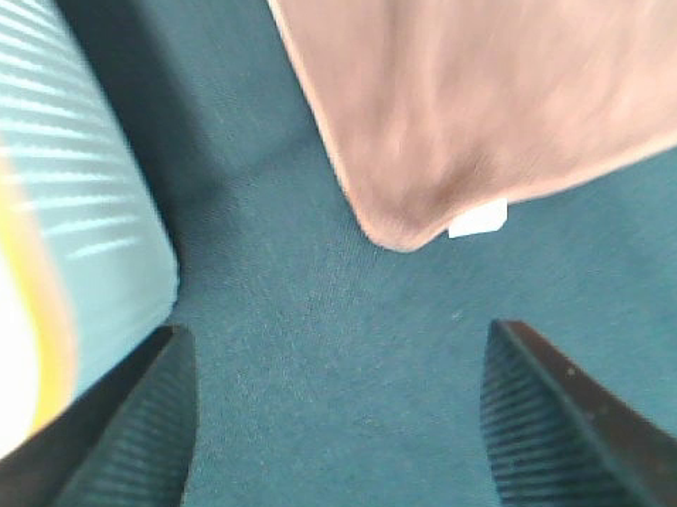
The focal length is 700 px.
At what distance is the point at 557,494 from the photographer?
0.09 m

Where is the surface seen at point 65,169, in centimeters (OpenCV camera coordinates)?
(-10.0, -3.1, 25.5)

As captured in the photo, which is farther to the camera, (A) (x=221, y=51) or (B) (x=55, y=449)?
(A) (x=221, y=51)

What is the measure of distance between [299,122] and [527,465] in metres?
0.30

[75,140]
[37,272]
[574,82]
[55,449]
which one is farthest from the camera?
[574,82]

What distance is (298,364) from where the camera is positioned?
1.305 ft

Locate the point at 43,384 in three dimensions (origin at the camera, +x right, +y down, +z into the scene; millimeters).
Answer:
(-87, 38, 211)

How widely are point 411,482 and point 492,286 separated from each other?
0.12 m

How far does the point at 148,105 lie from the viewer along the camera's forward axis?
1.280 ft

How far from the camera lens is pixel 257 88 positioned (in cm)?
38.5

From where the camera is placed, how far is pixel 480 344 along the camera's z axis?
39.0 cm

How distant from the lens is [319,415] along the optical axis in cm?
39.9

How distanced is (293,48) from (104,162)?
0.14 m

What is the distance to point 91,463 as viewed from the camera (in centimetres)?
7.9

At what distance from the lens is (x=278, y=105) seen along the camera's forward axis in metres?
0.39

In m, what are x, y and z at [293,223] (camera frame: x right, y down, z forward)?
(-0.025, -0.017, 0.391)

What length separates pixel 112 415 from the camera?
0.290ft

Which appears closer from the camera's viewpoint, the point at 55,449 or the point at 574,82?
the point at 55,449

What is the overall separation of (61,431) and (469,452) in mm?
338

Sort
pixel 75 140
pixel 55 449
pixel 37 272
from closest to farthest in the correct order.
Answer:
pixel 55 449 < pixel 37 272 < pixel 75 140

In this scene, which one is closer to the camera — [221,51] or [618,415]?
[618,415]

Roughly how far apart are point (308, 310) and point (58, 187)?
0.589 ft
